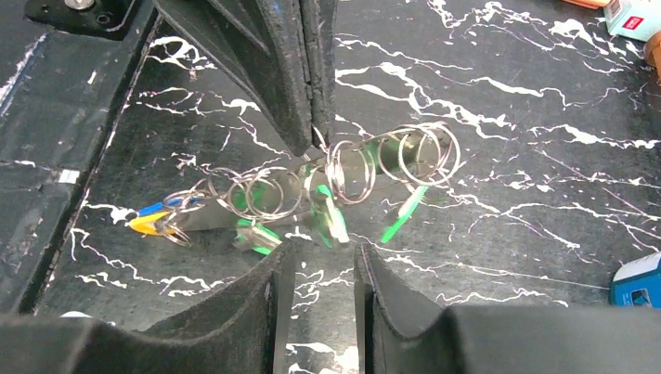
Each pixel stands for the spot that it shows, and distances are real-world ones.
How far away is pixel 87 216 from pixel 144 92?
9.6 centimetres

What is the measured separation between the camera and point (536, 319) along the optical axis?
0.032m

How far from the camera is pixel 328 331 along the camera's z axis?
0.228 metres

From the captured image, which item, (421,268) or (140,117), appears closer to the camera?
(421,268)

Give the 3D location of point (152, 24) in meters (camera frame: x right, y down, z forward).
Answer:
(-0.136, -0.125, 0.317)

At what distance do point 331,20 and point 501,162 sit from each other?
21.4cm

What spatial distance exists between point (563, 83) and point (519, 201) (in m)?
0.134

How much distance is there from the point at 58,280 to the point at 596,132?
0.395 meters

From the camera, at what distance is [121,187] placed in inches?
9.98

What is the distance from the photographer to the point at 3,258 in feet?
0.750

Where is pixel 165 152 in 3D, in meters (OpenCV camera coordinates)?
(-0.108, -0.022, 0.268)

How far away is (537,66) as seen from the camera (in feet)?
1.146

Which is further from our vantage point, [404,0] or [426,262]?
[404,0]

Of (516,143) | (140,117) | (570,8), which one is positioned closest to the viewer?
(140,117)

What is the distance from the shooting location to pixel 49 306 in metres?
0.218

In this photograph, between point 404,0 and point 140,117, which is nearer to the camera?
point 140,117

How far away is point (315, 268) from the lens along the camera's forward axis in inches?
9.63

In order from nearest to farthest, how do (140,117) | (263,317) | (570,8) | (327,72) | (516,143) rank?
(263,317) → (327,72) → (140,117) → (516,143) → (570,8)

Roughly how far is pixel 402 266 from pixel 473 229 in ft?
0.192

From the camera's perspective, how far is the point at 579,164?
0.306m

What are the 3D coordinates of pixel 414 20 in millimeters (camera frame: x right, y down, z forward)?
(74, -145, 355)

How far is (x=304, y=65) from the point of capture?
0.130 metres

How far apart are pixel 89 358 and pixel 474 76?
34.7 cm
